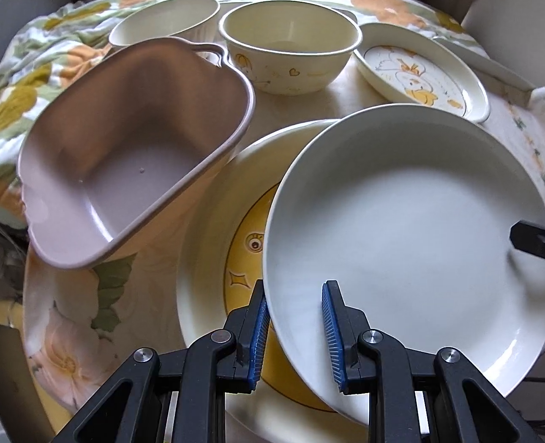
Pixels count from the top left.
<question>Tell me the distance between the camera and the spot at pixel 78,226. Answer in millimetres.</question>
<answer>about 155 mm</answer>
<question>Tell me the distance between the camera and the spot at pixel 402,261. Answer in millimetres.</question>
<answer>about 127 mm</answer>
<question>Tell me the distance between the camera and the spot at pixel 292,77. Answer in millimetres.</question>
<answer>about 171 mm</answer>
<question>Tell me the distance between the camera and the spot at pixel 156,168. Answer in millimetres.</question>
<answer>about 182 mm</answer>
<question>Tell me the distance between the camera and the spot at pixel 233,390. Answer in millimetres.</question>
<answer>about 65 mm</answer>
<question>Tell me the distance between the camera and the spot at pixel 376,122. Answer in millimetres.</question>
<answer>about 123 mm</answer>
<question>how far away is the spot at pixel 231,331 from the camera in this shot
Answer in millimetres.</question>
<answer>about 79 mm</answer>
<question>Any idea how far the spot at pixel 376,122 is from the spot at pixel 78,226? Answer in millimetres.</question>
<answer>about 212 mm</answer>
